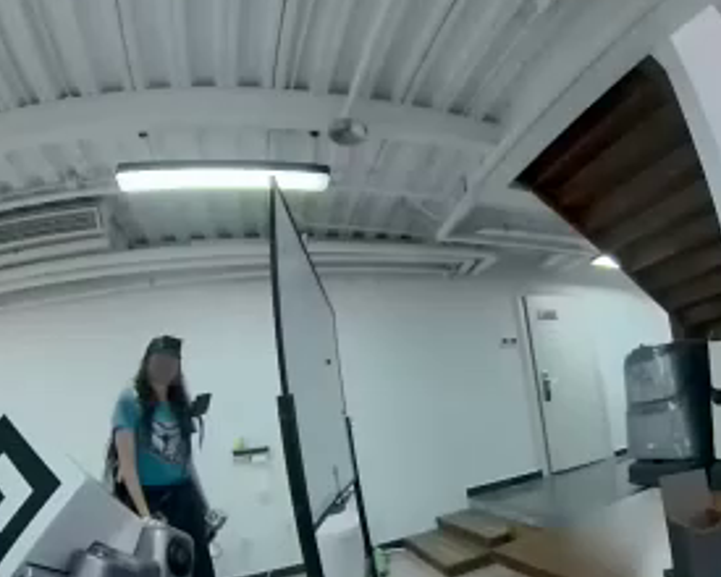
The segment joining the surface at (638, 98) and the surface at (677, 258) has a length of 135.0 cm.
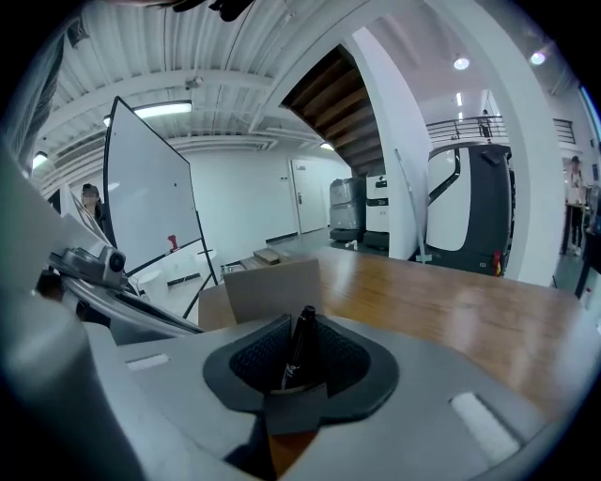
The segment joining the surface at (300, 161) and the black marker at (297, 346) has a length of 381.7 cm.
